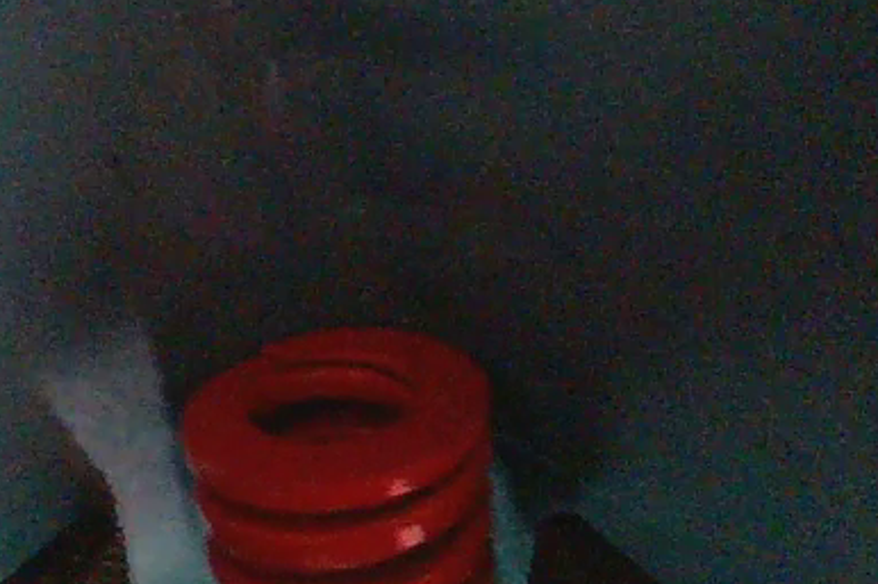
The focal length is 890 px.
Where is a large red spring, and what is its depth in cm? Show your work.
Location: (342, 446)
Edge pixels: (215, 574), (490, 563)
Apparent size = √((490 − 215)² + (574 − 563)²) = 275 px
Physical size ≈ 2.6 cm
Depth = focal length × physical size ÷ apparent size = 890 × 2.6 ÷ 275 = 8.4 cm
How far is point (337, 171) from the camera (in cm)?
8.7
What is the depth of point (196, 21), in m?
0.080
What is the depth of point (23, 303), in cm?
8.3
